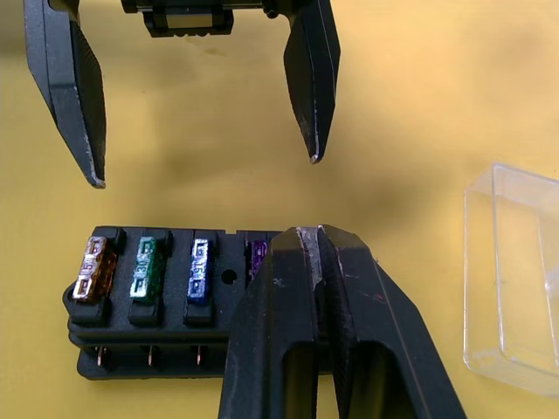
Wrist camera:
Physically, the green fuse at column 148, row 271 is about 2.0 cm in length.
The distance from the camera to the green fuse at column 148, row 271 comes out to 10.6 cm.
